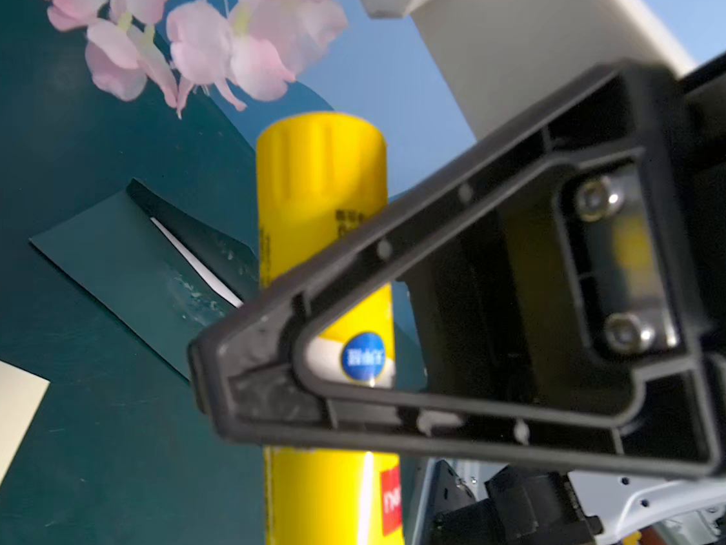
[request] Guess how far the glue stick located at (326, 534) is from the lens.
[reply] approx. 7.0 centimeters
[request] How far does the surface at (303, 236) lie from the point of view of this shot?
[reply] approx. 8.0 centimeters
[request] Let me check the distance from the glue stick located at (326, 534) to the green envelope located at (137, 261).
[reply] approx. 32.1 centimeters
